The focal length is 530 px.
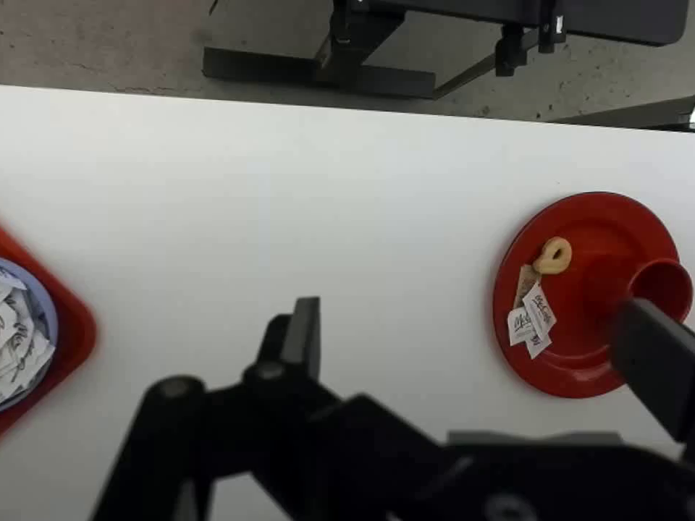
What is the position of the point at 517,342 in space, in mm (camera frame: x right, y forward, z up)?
(207, 643, -100)

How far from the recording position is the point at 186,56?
1.43 metres

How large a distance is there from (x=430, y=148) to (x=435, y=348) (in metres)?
0.24

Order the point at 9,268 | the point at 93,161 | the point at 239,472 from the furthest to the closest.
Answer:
the point at 93,161 > the point at 9,268 > the point at 239,472

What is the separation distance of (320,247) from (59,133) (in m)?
0.29

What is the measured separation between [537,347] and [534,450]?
596mm

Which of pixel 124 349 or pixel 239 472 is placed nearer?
pixel 239 472

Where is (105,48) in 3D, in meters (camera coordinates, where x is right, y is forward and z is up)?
(-0.625, 1.392, 0.550)

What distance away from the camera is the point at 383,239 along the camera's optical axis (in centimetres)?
60.7

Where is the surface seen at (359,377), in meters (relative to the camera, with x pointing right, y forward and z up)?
(0.014, 0.621, -0.137)

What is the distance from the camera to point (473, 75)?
76.9cm

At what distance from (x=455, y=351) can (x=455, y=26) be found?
3.867ft

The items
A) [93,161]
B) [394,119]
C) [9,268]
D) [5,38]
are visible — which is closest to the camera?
[9,268]

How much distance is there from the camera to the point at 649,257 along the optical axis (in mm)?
666

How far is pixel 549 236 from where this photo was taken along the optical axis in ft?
2.11

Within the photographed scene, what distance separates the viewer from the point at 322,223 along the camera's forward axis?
0.59 metres

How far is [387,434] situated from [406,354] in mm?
548

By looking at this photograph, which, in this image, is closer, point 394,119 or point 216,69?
point 394,119

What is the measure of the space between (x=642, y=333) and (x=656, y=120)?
0.85m

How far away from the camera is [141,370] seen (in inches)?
22.83

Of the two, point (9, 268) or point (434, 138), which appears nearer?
point (9, 268)

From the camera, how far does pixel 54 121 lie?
536 millimetres

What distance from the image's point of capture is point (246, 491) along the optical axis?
2.018ft
